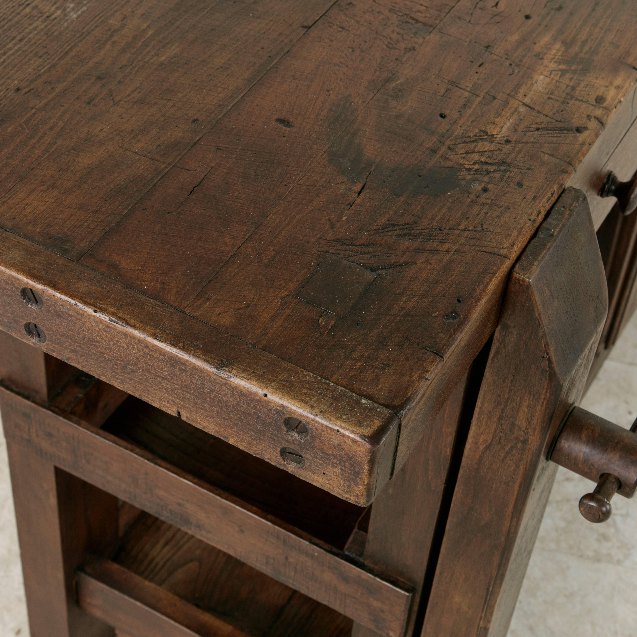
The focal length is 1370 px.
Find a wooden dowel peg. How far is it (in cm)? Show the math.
Location: (600, 499)
Opposite edges: (588, 520), (613, 476)
Size in pixels = √((613 - 588)² + (520 - 476)²) = 51 px
Actual size ≈ 5.0 cm
Depth = focal length · actual size / size in pixels = 1370 · 5.0 / 51 = 134.3 cm
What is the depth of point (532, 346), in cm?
130.1
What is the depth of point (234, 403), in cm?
116.3
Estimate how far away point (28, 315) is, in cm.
124.3
